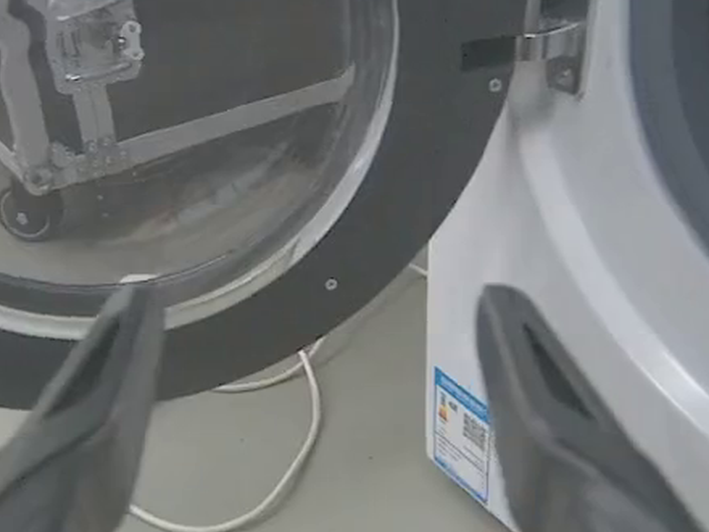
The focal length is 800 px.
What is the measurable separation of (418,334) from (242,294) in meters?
0.527

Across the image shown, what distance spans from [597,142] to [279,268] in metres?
0.205

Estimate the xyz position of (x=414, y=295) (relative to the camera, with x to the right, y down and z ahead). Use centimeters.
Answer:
(7.6, 3.9, 103.7)

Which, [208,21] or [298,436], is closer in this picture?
[208,21]

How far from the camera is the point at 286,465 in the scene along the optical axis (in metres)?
0.783

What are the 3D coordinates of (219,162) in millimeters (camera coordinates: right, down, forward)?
(-73, -56, 417)

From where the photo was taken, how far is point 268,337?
48.0 centimetres

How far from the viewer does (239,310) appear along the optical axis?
0.464 m

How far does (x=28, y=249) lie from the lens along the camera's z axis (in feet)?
1.331

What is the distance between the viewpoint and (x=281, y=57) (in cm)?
40.0

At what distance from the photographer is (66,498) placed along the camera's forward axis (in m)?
0.074

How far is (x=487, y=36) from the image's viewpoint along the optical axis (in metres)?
0.441

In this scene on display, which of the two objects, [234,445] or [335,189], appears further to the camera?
[234,445]

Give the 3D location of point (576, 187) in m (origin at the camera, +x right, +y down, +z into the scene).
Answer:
(0.138, -0.049, 0.507)

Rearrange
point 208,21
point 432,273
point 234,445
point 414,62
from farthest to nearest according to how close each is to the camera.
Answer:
point 234,445
point 432,273
point 414,62
point 208,21

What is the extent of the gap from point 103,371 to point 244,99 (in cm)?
33.0

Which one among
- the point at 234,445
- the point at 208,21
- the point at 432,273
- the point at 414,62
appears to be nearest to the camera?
the point at 208,21

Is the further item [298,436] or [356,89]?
[298,436]

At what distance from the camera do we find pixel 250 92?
1.327 feet

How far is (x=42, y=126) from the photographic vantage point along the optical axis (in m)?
0.378

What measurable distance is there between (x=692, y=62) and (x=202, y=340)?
1.027ft

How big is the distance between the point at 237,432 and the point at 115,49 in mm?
536

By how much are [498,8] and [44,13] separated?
0.237 metres
